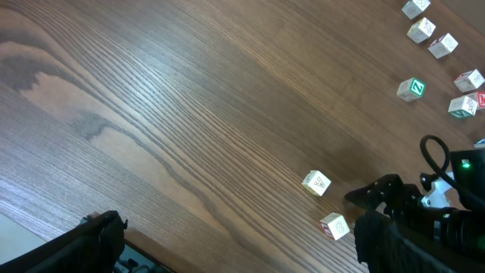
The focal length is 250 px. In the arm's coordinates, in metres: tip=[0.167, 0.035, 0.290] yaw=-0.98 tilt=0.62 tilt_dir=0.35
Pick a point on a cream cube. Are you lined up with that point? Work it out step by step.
Cream cube: at (334, 224)
Going straight down, the gripper lands at: (209, 185)
Gap right in the image ≈ 0.201 m
Gap up in the image ≈ -0.060 m
Image right, in the arm's axes = (cos(yaw), sin(yaw)) = (cos(-0.98), sin(-0.98)) = (0.557, -0.830)
Image up, in the arm's axes = (-sin(yaw), cos(yaw)) = (0.830, 0.557)
Move = gap right · image right + gap up · image up = 0.201 · (0.557, -0.830) + (-0.060) · (0.830, 0.557) = (0.062, -0.200) m
Target = tip + move = (0.167, 0.035) + (0.062, -0.200) = (0.229, -0.165) m
Distance to move = √(0.062² + (-0.200)²) = 0.209 m
Lined up (within 0.02 m)? 0.209 ≥ 0.02, so no
